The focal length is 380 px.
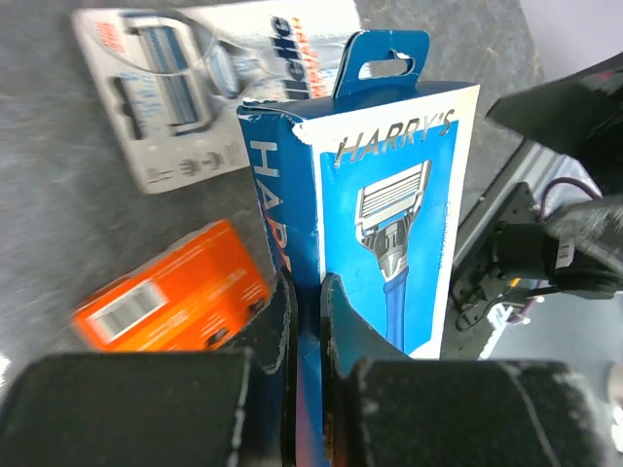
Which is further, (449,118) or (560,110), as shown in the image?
(560,110)

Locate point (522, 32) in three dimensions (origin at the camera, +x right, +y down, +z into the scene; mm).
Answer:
(272, -268, 500)

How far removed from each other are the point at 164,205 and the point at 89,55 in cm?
9.1

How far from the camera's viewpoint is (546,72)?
0.538 meters

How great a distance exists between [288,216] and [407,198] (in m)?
0.065

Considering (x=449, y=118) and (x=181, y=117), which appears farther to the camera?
(x=181, y=117)

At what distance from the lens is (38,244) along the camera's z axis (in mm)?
205

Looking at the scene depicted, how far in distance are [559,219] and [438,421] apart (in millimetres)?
154

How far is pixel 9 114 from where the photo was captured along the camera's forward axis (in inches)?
7.83

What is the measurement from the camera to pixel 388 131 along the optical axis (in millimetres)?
138

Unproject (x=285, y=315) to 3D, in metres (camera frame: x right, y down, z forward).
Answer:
(-0.008, 0.021, 0.100)

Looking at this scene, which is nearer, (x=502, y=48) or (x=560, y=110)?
(x=560, y=110)

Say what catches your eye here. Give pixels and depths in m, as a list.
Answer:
- box (389,195): 0.155 m

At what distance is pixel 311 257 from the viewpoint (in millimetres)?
128

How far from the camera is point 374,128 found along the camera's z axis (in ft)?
0.432

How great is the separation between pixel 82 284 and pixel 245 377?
22.4 centimetres

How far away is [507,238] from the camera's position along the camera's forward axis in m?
0.419

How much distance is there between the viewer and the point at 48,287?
0.208 meters
